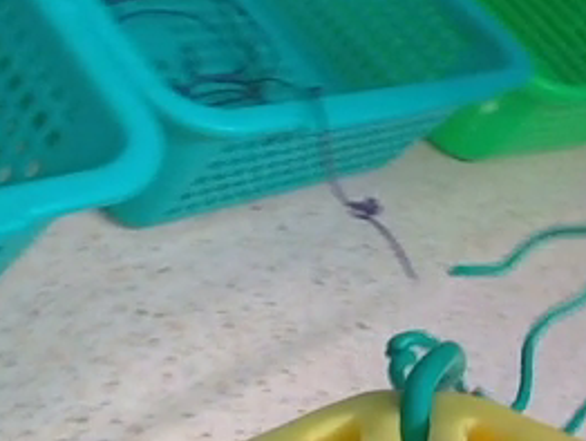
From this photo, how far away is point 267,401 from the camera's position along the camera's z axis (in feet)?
1.270

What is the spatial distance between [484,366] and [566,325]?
8.5cm

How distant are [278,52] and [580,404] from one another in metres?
0.287

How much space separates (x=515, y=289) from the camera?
51.8 centimetres

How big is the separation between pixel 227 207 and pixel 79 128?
0.141 m

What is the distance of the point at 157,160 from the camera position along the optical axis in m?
0.300

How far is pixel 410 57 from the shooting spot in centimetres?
52.8

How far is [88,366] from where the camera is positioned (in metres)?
0.363

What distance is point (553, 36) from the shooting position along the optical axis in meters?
0.728

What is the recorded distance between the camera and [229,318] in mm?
410

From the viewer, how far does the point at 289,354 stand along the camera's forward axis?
0.410 m

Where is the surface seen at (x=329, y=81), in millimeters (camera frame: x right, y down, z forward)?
(25, -91, 567)

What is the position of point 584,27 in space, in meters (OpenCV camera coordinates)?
(0.249, -0.163, 0.708)

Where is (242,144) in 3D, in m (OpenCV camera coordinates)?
(-0.020, -0.033, 0.372)

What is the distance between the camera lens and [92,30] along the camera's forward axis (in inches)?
13.19

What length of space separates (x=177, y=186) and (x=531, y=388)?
0.218m

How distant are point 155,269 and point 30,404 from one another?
3.48 inches

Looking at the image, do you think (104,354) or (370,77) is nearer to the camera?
(104,354)

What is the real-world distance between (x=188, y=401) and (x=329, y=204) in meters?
0.164
